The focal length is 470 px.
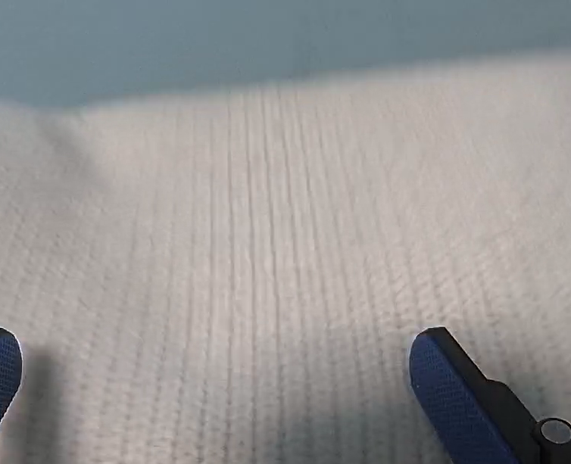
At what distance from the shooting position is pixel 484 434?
78 mm

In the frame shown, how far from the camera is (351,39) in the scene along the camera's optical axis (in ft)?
0.66

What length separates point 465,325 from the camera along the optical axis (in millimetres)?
126

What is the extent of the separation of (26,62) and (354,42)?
0.595ft

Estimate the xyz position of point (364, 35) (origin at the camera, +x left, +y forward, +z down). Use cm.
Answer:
(-3.8, 20.0, -8.8)

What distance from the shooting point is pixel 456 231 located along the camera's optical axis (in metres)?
0.14

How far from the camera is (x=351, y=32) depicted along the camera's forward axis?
0.20 metres

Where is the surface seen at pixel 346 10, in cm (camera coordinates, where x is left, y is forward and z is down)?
(-3.2, 20.8, -10.6)

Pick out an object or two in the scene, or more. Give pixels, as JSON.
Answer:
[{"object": "white ribbed knit garment", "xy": [285, 314]}]

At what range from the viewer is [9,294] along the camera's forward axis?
0.439 feet

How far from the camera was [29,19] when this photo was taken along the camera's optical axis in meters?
0.24

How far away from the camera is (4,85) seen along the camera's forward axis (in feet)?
0.72
